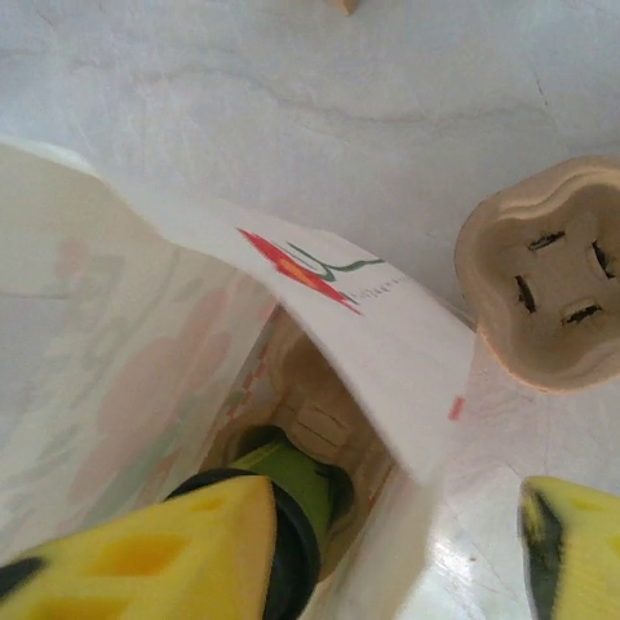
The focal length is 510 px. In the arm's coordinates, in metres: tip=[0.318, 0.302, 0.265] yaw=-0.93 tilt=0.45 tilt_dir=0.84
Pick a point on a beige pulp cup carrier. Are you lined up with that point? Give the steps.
Beige pulp cup carrier: pixel (588, 278)
Spot straight below the gripper: (430, 357)
Offset right in the image: about 0.089 m
Offset up in the image: about 0.049 m
Image right, in the arm's axes = (cos(yaw), sin(yaw)) = (cos(-0.93), sin(-0.93)) = (0.598, -0.802)
Image up, in the arm's axes = (-sin(yaw), cos(yaw)) = (0.802, 0.598)
Move = offset right * image right + offset up * image up = 0.089 * (0.598, -0.802) + 0.049 * (0.802, 0.598) = (0.093, -0.042) m
Goal = tip + move = (0.318, 0.302) + (0.093, -0.042) = (0.411, 0.260) m
Length of the move = sqrt(0.093^2 + (-0.042)^2) = 0.102 m
Lined up (within 0.02 m)? 0.102 >= 0.02, so no
